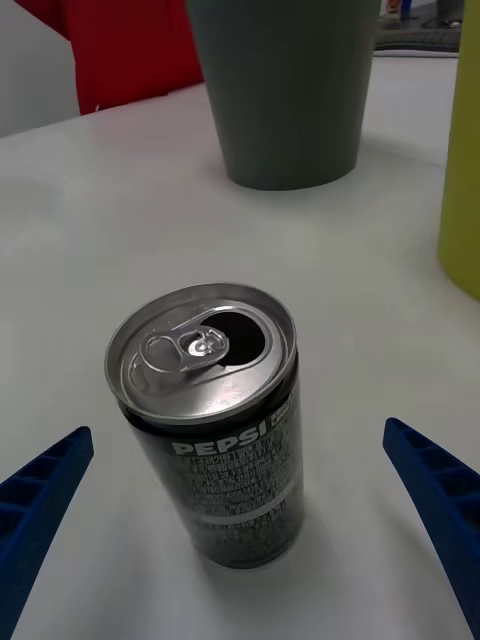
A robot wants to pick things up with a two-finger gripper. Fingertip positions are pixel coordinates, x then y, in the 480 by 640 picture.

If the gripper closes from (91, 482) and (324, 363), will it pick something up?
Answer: Yes

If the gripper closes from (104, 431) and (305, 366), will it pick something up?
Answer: Yes

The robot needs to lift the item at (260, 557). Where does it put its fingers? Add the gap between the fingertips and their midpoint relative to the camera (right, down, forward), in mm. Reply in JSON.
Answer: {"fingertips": [[92, 434], [327, 381]], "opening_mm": 76, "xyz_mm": [-7, 27, 124]}

